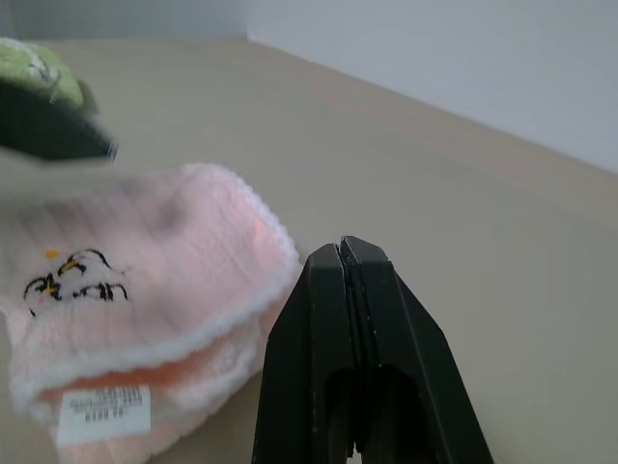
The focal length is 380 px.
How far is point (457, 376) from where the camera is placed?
0.197 ft

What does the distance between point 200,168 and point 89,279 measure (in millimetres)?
91

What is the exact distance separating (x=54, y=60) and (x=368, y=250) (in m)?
0.502

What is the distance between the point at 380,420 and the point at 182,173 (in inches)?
7.60

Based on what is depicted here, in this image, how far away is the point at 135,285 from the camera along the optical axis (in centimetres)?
16.6

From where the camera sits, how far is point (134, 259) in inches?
7.07

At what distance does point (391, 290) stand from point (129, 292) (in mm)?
131

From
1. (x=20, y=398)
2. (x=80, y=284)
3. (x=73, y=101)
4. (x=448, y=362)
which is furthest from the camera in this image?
(x=73, y=101)

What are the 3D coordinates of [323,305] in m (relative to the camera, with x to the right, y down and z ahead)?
(0.003, 0.013, 0.067)

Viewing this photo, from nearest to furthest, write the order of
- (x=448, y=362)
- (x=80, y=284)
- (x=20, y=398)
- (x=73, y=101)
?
(x=448, y=362) < (x=20, y=398) < (x=80, y=284) < (x=73, y=101)

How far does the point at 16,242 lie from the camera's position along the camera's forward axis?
6.84 inches

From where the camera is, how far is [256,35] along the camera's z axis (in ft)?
2.689

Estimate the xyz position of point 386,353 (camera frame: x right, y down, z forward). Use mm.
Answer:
(13, 19, 59)

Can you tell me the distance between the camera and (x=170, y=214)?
203mm

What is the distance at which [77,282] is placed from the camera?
163 millimetres

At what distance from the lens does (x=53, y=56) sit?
43.8cm

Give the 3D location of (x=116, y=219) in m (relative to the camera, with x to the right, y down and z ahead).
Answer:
(-0.097, -0.006, 0.195)

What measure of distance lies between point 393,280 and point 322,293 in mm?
14

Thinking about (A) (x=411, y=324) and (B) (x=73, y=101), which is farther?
(B) (x=73, y=101)

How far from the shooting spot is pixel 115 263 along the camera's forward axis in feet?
0.578

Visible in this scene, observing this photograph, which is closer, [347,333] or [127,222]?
[347,333]

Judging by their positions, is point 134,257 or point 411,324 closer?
point 411,324

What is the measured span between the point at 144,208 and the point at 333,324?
16.7 cm
